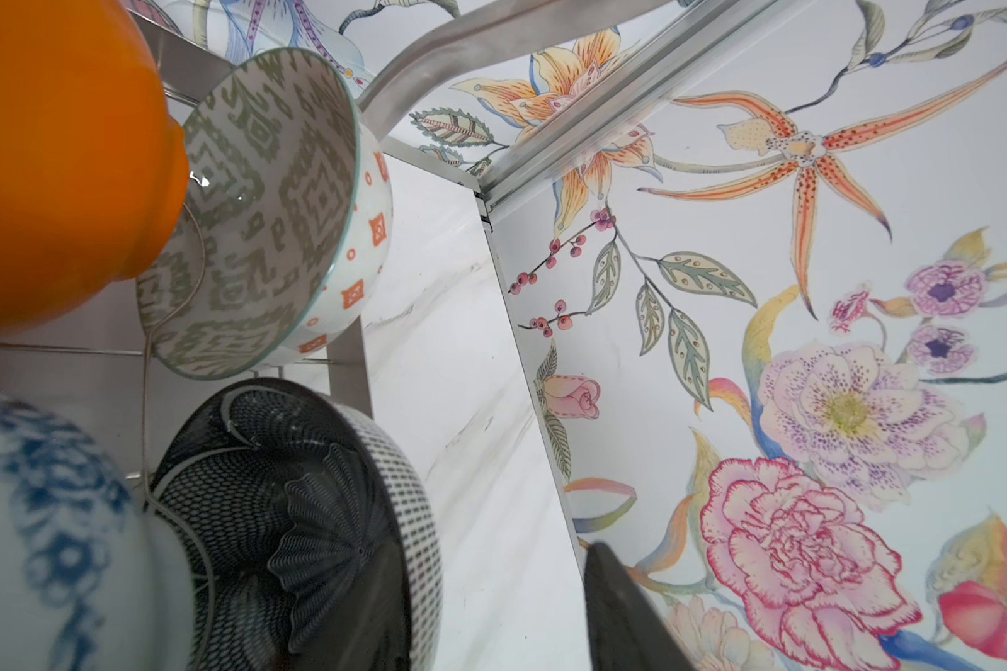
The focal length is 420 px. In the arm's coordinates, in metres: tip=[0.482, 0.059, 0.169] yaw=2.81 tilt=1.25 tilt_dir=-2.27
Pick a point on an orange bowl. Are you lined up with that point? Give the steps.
Orange bowl: pixel (43, 142)
Where the gripper would land, going straight down: (444, 578)
Error right in the image ≈ -0.105 m
Error up in the image ≈ 0.063 m
Image right, in the arm's axes = (cos(yaw), sin(yaw)) = (cos(2.81), sin(2.81)) = (-0.946, 0.326)
Image up, in the arm's axes = (-sin(yaw), cos(yaw)) = (-0.326, -0.946)
Move = error right * image right + error up * image up = -0.105 * (-0.946, 0.326) + 0.063 * (-0.326, -0.946) = (0.079, -0.094) m
Goal = tip + move = (0.482, 0.059) + (0.079, -0.094) = (0.561, -0.035) m
Length of the move = sqrt(0.079^2 + (-0.094)^2) = 0.123 m
Lined up (within 0.02 m)? 0.123 >= 0.02, so no
